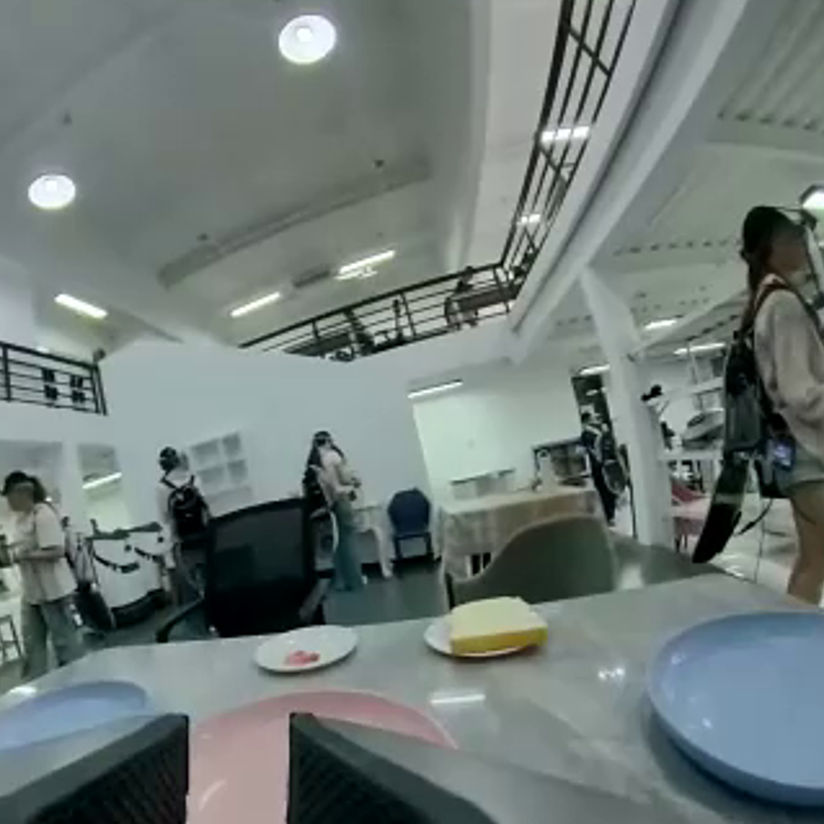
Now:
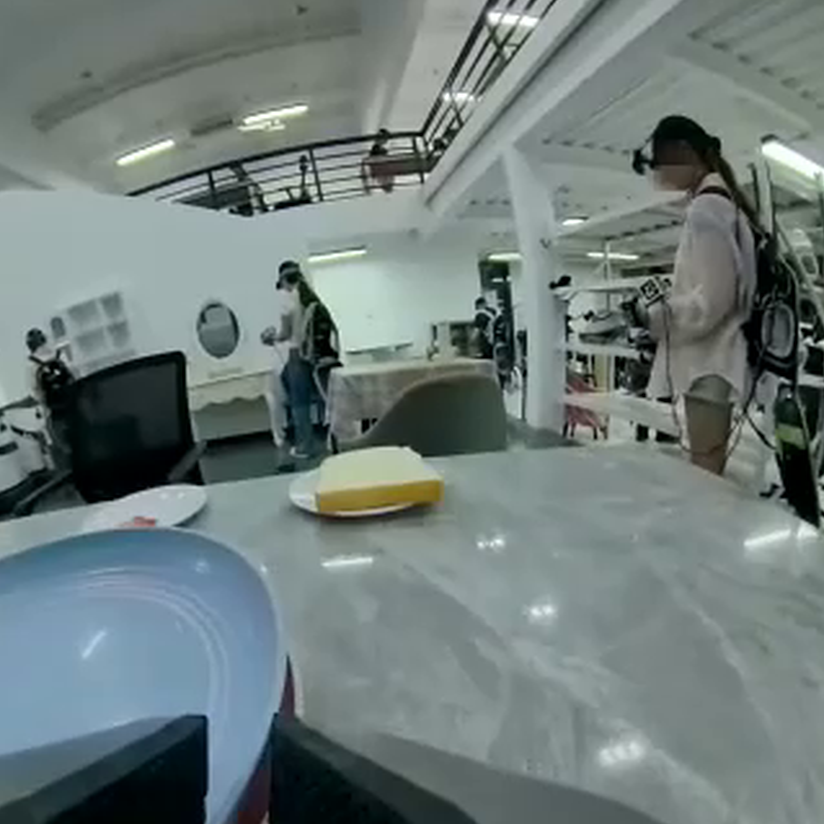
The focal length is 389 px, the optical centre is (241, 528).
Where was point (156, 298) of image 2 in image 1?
[269, 437]
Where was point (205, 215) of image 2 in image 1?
[311, 362]
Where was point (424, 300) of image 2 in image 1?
[523, 424]
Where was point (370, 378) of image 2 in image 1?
[479, 515]
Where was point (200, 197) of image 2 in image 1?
[306, 346]
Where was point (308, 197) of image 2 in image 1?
[404, 338]
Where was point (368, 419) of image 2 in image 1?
[478, 556]
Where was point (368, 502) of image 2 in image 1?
[490, 645]
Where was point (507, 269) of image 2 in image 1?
[600, 381]
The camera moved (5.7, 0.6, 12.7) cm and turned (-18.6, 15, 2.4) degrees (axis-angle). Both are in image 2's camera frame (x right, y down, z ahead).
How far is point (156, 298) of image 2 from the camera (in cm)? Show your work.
Match in image 1: (269, 437)
Lens distortion: too large to triangulate
Depth by eye ≈ 351.1 cm
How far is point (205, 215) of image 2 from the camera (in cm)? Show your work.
Match in image 1: (311, 362)
Lens distortion: too large to triangulate
Depth by eye ≈ 322.3 cm
